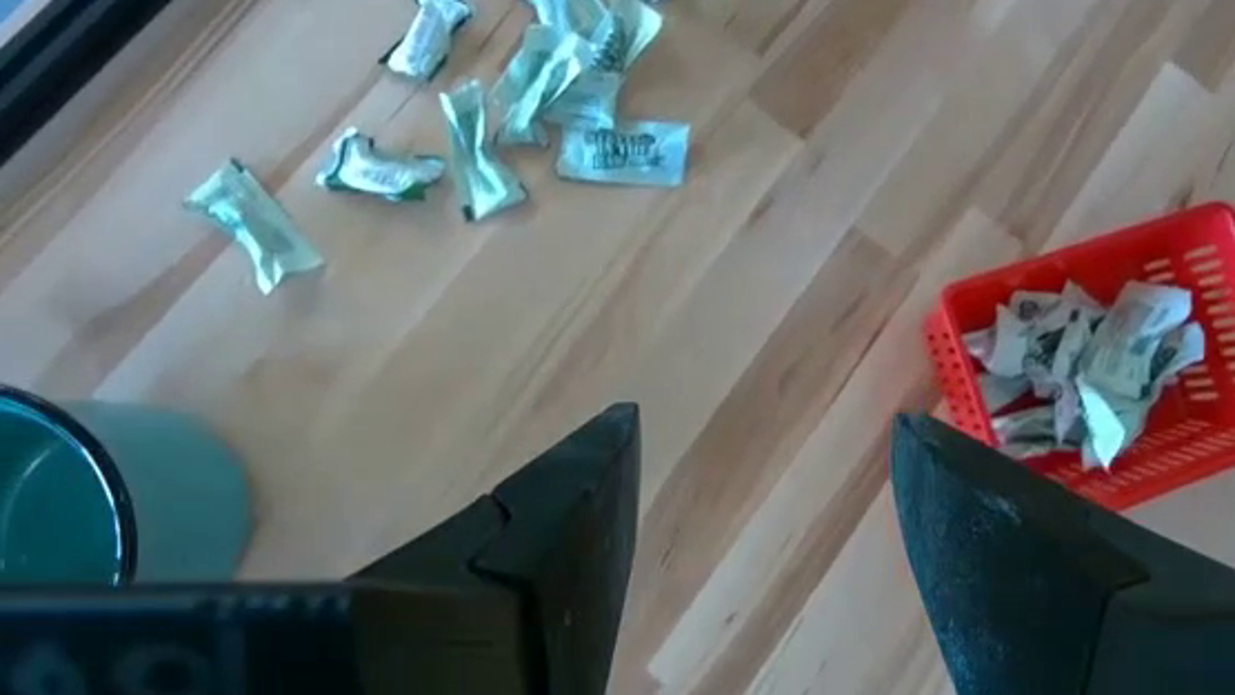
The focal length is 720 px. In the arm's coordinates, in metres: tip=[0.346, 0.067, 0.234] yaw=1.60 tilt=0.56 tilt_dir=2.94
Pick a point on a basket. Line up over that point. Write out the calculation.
Basket: at (1227, 416)
Going straight down, the gripper lands at: (664, 460)
Error right in the image ≈ 0.276 m
Error up in the image ≈ 0.021 m
Image right, in the arm's axes = (cos(yaw), sin(yaw)) = (cos(1.60), sin(1.60)) = (-0.029, 1.000)
Image up, in the arm's axes = (-sin(yaw), cos(yaw)) = (-1.000, -0.029)
Move = error right · image right + error up · image up = 0.276 · (-0.029, 1.000) + 0.021 · (-1.000, -0.029) = (-0.029, 0.275) m
Goal = tip + move = (0.346, 0.067) + (-0.029, 0.275) = (0.317, 0.342) m
Distance to move = √((-0.029)² + 0.275²) = 0.277 m
Already lined up (within 0.02 m)? 0.277 ≥ 0.02, so no
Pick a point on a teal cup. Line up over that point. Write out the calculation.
Teal cup: at (121, 480)
Going straight down, the gripper lands at: (664, 460)
Error right in the image ≈ -0.177 m
Error up in the image ≈ -0.008 m
Image right, in the arm's axes = (cos(yaw), sin(yaw)) = (cos(1.60), sin(1.60)) = (-0.029, 1.000)
Image up, in the arm's axes = (-sin(yaw), cos(yaw)) = (-1.000, -0.029)
Move = error right · image right + error up · image up = -0.177 · (-0.029, 1.000) + (-0.008) · (-1.000, -0.029) = (0.013, -0.177) m
Goal = tip + move = (0.346, 0.067) + (0.013, -0.177) = (0.359, -0.110) m
Distance to move = √(0.013² + (-0.177)²) = 0.177 m
Already lined up (within 0.02 m)? 0.177 ≥ 0.02, so no
